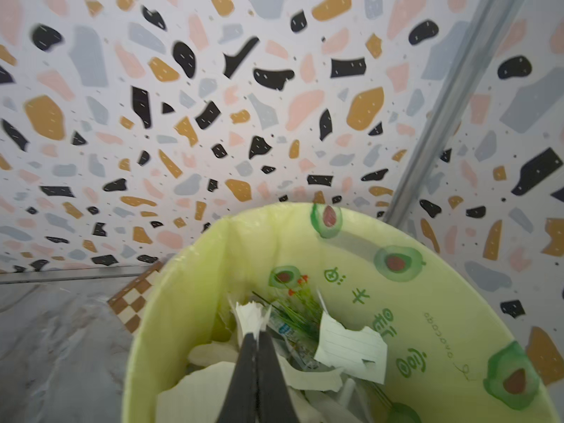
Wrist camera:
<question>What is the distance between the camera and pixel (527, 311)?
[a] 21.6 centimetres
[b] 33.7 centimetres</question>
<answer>[b] 33.7 centimetres</answer>
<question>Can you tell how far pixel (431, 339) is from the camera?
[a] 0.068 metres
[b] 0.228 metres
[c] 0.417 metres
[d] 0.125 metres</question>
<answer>[b] 0.228 metres</answer>
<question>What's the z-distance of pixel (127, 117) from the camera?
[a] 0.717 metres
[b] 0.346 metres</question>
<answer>[b] 0.346 metres</answer>
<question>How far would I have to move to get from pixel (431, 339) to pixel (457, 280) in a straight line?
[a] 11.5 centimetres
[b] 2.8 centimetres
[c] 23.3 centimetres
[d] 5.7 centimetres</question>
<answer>[d] 5.7 centimetres</answer>
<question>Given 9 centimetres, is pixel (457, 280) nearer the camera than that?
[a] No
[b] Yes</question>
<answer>[a] No</answer>
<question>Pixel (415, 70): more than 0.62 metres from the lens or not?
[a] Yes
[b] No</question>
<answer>[b] No</answer>
